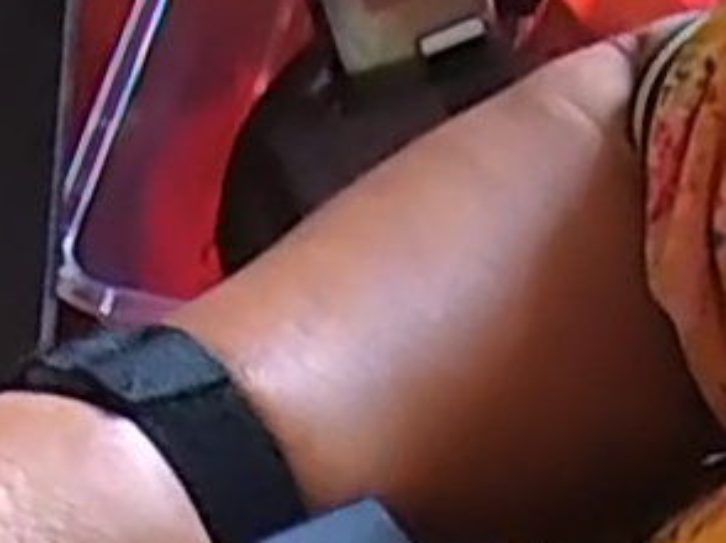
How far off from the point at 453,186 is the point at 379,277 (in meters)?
0.030

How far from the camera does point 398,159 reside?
321 millimetres

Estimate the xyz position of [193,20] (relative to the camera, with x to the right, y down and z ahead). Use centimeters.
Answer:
(-8.0, -11.9, 76.7)

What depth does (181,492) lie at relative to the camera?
0.810 ft

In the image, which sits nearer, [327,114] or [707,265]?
[707,265]

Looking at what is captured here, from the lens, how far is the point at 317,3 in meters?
0.696

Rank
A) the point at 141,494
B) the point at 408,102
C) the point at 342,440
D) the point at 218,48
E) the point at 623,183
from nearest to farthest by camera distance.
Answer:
the point at 141,494 → the point at 342,440 → the point at 623,183 → the point at 408,102 → the point at 218,48

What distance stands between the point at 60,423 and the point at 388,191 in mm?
93

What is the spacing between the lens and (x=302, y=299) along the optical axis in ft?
0.931

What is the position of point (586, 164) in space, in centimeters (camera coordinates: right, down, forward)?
(4.4, -2.1, 31.8)

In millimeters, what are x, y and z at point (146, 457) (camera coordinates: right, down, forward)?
(-33, 28, 246)

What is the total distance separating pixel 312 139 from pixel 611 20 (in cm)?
15.2

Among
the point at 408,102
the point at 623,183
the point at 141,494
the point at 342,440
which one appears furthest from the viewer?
the point at 408,102

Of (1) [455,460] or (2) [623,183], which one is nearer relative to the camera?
(1) [455,460]

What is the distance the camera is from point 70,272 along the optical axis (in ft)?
1.703

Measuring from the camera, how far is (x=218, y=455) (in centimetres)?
25.4

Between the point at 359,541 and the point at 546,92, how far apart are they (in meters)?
0.118

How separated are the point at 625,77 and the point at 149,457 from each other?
14.1 centimetres

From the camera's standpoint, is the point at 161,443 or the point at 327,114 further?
the point at 327,114

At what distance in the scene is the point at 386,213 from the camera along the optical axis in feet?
1.006

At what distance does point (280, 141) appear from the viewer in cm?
68.3

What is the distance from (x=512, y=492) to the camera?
1.009 feet
